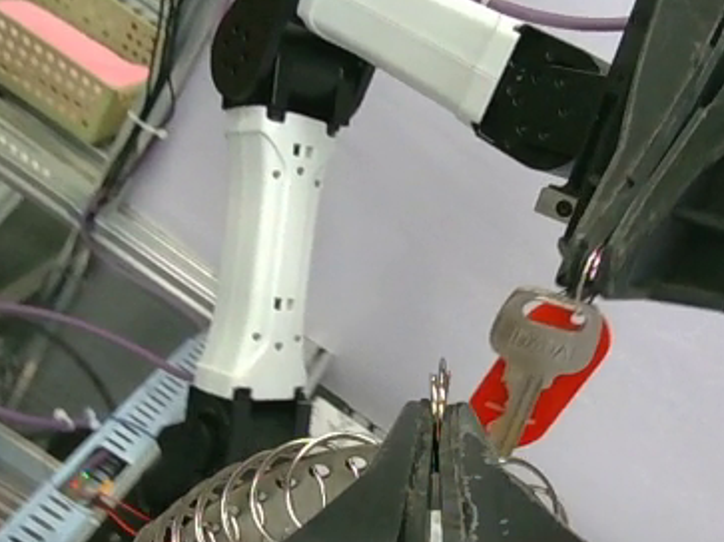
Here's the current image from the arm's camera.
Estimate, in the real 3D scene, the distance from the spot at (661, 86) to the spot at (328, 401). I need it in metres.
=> Estimated: 0.69 m.
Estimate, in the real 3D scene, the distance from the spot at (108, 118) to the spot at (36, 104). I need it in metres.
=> Estimated: 0.08 m.
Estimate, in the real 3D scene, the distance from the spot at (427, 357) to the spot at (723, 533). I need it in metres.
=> Estimated: 0.40 m.
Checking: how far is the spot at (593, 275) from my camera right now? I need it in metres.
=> About 0.17 m from the camera.
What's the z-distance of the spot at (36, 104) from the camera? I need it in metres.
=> 0.92 m from the camera.
